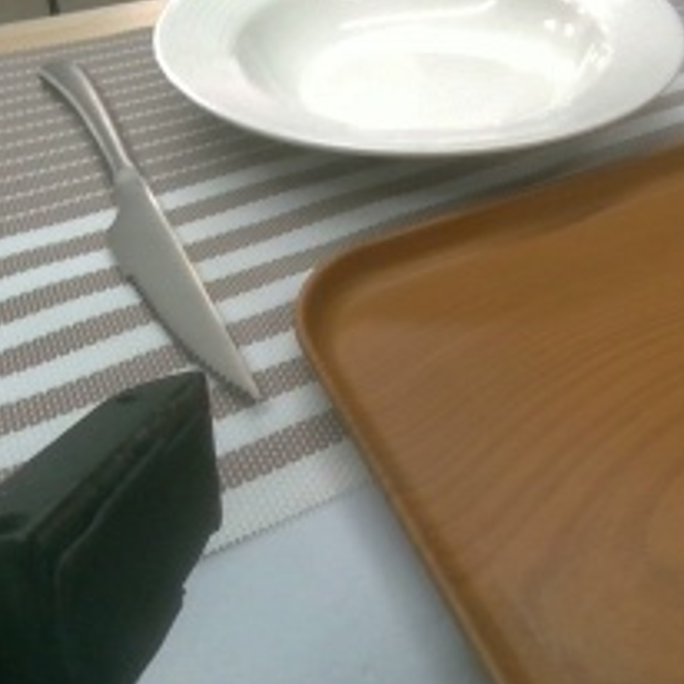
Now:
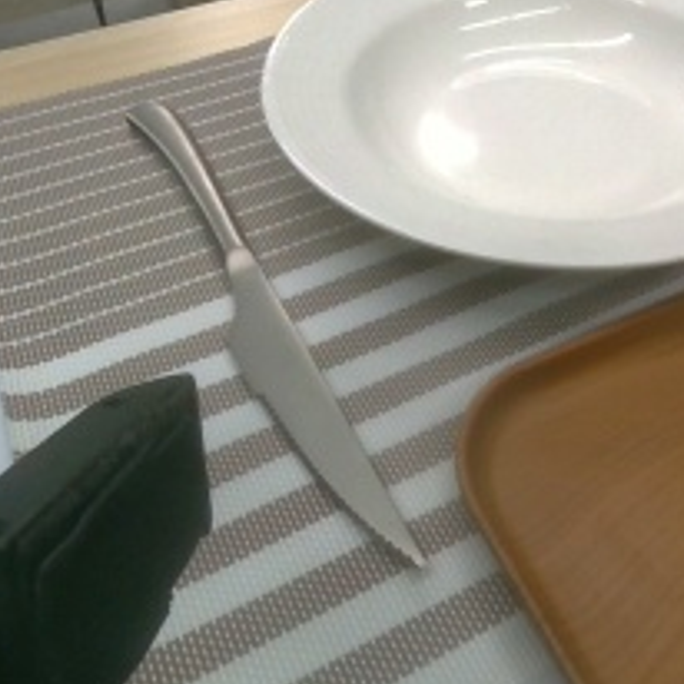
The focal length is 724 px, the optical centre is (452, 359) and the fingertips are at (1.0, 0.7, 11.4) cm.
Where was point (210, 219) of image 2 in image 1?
[103, 147]
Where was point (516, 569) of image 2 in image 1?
[346, 405]
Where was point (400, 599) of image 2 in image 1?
[237, 430]
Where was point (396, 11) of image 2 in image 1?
out of view
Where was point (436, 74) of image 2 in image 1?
[319, 35]
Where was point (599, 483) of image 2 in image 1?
[431, 339]
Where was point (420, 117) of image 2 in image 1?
[304, 70]
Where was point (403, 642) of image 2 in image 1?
[235, 462]
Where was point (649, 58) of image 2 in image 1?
[508, 18]
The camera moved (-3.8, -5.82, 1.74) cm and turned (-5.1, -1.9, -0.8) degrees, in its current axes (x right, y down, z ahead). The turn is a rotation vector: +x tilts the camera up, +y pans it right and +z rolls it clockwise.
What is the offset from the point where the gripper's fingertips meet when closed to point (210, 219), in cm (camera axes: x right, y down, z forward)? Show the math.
Same point in image 1: (103, 147)
Lens distortion: small
With the camera's turn undone = (103, 147) rotated by (5.1, 1.9, 0.8) degrees = (125, 74)
Disparity in y = 74 - 219 = -145 px
Pixels from centre = 74 - 359 = -285 px
Depth = (focal length · move down - pixels from centre · move ahead) / disparity = (724 · (-5.82) - (-285) · 1.74) / (-145) = (-4213.68 - (-495.9)) / (-145) = -3717.78 / (-145) = 25.6 cm
Right of the camera = (x - centre x) · depth / focal length = (210 - 452) · 25.6 / 724 = -8.6 cm
Down from the camera = (y - centre y) · depth / focal length = (219 - 359) · 25.6 / 724 = -5.0 cm
From the fingertips = (right, down, depth) - fingertips = (-8.6, -5.0, 25.6) - (1.0, 0.7, 11.4) = (-9.6, -5.7, 14.2) cm
Would the fingertips close on that exact spot? no
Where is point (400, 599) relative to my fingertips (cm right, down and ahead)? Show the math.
Same point in image 1: (237, 430)
Lens distortion: small
With the camera's turn undone = (237, 430) rotated by (5.1, 1.9, 0.8) degrees = (263, 362)
Disparity in y = 362 - 599 = -237 px
Pixels from centre = 362 - 359 = 3 px
Depth = (focal length · move down - pixels from centre · move ahead) / disparity = (724 · (-5.82) - 3 · 1.74) / (-237) = (-4213.68 - 5.22) / (-237) = -4218.9 / (-237) = 17.8 cm
Right of the camera = (x - centre x) · depth / focal length = (400 - 452) · 17.8 / 724 = -1.3 cm
Down from the camera = (y - centre y) · depth / focal length = (599 - 359) · 17.8 / 724 = 5.9 cm
From the fingertips = (right, down, depth) - fingertips = (-1.3, 5.9, 17.8) - (1.0, 0.7, 11.4) = (-2.3, 5.2, 6.4) cm
Would the fingertips close on that exact spot? no
